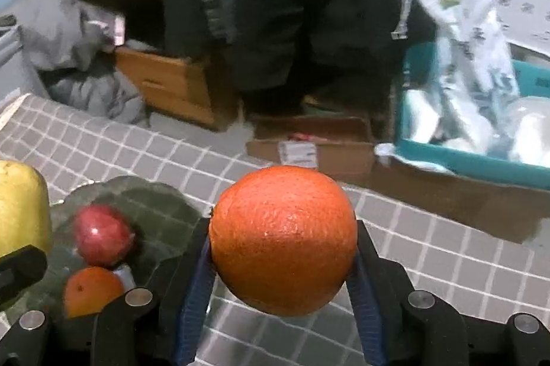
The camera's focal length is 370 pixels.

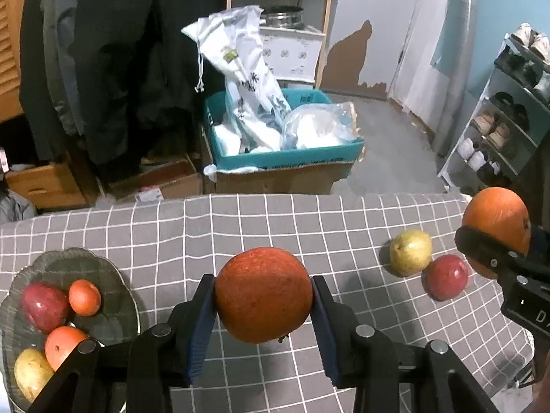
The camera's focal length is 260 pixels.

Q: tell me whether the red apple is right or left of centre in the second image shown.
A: Right
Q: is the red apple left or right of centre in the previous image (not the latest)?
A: Left
